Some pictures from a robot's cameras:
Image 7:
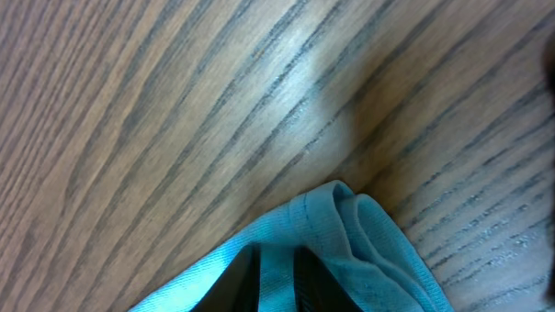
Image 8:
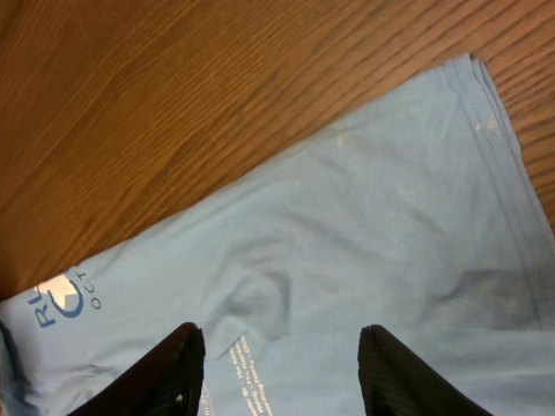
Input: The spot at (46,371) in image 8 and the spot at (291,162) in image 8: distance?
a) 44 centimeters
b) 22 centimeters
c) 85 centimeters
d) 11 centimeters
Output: a) 44 centimeters
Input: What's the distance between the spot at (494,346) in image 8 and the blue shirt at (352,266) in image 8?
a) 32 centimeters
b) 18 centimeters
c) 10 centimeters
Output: c) 10 centimeters
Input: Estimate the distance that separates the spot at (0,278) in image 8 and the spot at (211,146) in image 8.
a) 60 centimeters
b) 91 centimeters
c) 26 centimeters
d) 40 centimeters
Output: d) 40 centimeters
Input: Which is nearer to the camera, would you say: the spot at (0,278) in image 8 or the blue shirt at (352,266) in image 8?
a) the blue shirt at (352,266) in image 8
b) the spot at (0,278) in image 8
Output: a) the blue shirt at (352,266) in image 8
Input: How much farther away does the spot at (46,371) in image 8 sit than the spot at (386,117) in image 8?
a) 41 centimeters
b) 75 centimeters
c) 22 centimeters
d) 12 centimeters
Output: c) 22 centimeters
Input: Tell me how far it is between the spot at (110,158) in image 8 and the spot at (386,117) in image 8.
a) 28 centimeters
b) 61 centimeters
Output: a) 28 centimeters
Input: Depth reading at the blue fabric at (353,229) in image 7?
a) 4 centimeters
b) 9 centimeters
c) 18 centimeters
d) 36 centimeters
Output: b) 9 centimeters
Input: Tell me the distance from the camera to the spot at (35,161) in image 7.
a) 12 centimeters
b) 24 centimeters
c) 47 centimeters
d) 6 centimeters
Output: a) 12 centimeters
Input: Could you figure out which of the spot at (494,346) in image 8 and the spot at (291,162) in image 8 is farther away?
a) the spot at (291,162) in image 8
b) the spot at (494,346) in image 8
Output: a) the spot at (291,162) in image 8
